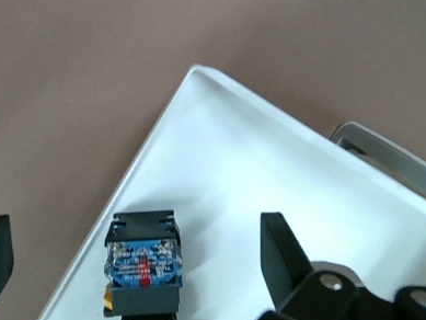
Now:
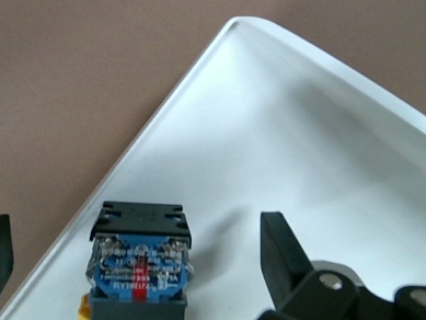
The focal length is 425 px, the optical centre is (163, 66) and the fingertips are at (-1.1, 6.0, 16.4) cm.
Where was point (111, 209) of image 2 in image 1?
[118, 221]
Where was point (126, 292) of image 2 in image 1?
[135, 281]
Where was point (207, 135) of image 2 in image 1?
[187, 154]
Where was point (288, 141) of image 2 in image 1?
[254, 152]
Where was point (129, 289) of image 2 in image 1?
[137, 279]
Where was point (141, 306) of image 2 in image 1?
[147, 290]
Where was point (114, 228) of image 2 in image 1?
[120, 238]
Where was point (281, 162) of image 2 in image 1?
[252, 169]
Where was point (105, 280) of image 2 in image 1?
[118, 274]
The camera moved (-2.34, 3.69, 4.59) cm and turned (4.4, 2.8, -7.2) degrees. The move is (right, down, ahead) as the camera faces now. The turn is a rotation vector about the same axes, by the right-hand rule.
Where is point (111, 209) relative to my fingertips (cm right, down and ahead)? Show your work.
Same point in image 1: (118, 221)
Lens distortion: small
With the camera's turn undone = (118, 221) rotated by (-4.4, -2.8, 7.2) degrees = (73, 252)
Shift in y = 252 - 209 = 43 px
Pixels from centre = 252 - 66 = 186 px
Depth = (focal length · move down - pixels from centre · move ahead) / shift = (425 · 3.69 - 186 · 4.59) / 43 = (1568.25 - 853.74) / 43 = 714.51 / 43 = 16.6 cm
Right of the camera = (x - centre x) · depth / focal length = (111 - 163) · 16.6 / 425 = -2.0 cm
Down from the camera = (y - centre y) · depth / focal length = (209 - 66) · 16.6 / 425 = 5.6 cm
From the fingertips = (right, down, depth) - fingertips = (-2.0, 5.6, 16.6) - (-1.1, 6.0, 16.4) = (-0.9, -0.4, 0.2) cm
Is that point where the fingertips would close? yes
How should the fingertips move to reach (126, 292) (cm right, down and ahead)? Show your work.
Same point in image 1: (135, 281)
Lens distortion: small
With the camera's turn undone = (135, 281) rotated by (-4.4, -2.8, 7.2) degrees = (82, 318)
Shift in x = 82 - 126 = -44 px
Pixels from centre = 82 - 163 = -81 px
Depth = (focal length · move right - pixels from centre · move ahead) / shift = (425 · (-2.34) - (-81) · 4.59) / (-44) = (-994.5 - (-371.79)) / (-44) = -622.71 / (-44) = 14.2 cm
Right of the camera = (x - centre x) · depth / focal length = (126 - 163) · 14.2 / 425 = -1.2 cm
Down from the camera = (y - centre y) · depth / focal length = (292 - 66) · 14.2 / 425 = 7.6 cm
From the fingertips = (right, down, depth) - fingertips = (-1.2, 7.6, 14.2) - (-1.1, 6.0, 16.4) = (-0.1, 1.6, -2.2) cm
Is that point where the fingertips would close? maybe
